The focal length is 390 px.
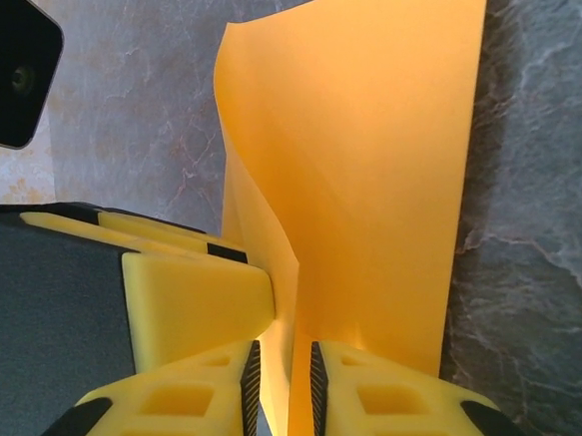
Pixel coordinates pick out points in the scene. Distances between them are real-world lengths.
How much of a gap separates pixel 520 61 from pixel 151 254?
0.078m

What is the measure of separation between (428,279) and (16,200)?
62.5 centimetres

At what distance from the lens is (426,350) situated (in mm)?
86

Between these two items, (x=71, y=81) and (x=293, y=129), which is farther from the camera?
(x=71, y=81)

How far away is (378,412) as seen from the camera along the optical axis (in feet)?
0.234

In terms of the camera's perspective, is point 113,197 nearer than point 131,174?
No

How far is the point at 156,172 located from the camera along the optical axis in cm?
21.0

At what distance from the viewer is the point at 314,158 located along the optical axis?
0.105m

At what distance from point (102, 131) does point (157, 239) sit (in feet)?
0.687

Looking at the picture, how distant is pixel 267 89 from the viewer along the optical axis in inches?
4.64

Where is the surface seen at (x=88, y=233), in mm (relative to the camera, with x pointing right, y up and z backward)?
(-48, -4, -91)

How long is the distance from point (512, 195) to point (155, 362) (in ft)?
0.249

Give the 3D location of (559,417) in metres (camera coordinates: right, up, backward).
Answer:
(0.046, -0.034, -0.068)

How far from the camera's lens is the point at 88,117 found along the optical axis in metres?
0.324

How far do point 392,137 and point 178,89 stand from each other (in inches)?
4.88

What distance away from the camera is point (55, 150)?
1.604ft

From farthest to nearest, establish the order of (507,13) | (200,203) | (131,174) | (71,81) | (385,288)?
(71,81) → (131,174) → (200,203) → (385,288) → (507,13)

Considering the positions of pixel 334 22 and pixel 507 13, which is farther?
pixel 334 22

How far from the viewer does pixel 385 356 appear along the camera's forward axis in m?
0.093

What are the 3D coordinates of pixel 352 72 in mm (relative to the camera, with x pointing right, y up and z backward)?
(15, 35, -92)

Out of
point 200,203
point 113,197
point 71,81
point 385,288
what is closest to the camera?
point 385,288

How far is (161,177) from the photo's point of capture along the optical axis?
204 millimetres

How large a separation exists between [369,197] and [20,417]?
0.089 metres
